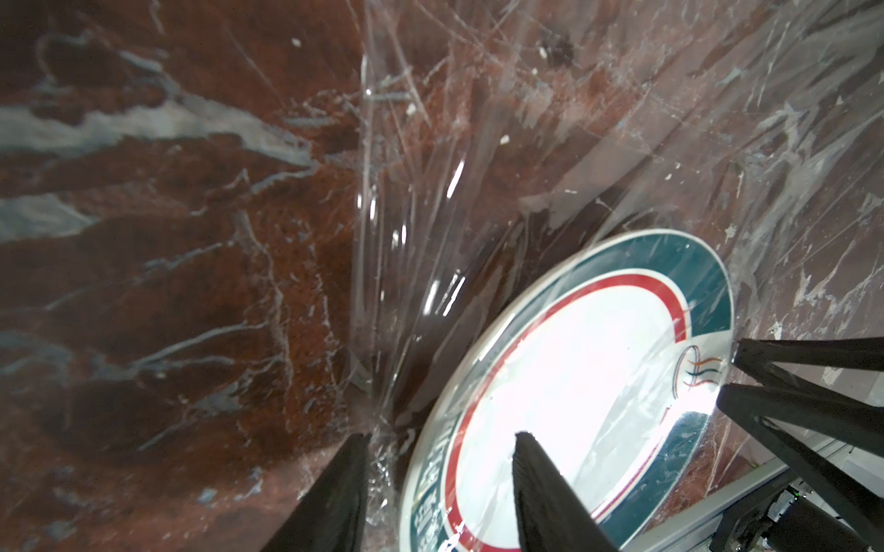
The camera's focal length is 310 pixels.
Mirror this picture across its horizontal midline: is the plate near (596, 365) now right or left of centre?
right

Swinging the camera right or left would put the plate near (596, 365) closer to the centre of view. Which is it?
right

